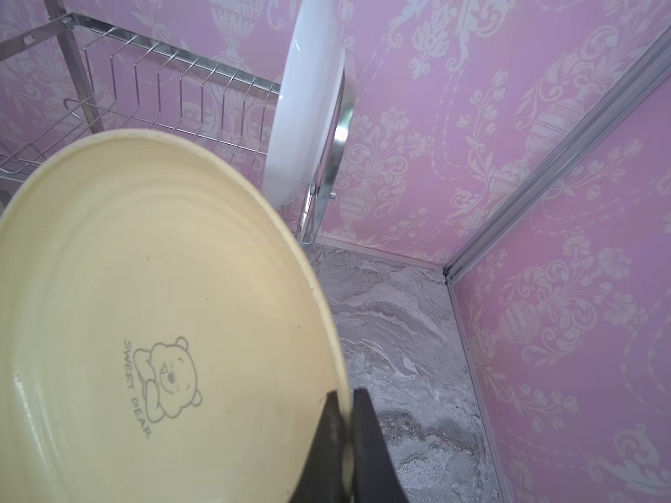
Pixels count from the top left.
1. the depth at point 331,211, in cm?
~65.9 cm
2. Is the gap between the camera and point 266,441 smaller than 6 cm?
nope
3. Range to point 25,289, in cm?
~14.6 cm
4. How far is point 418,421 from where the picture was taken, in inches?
~19.9 in
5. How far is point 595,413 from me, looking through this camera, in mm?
~417 mm
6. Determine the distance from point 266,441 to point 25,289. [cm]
~14.1 cm
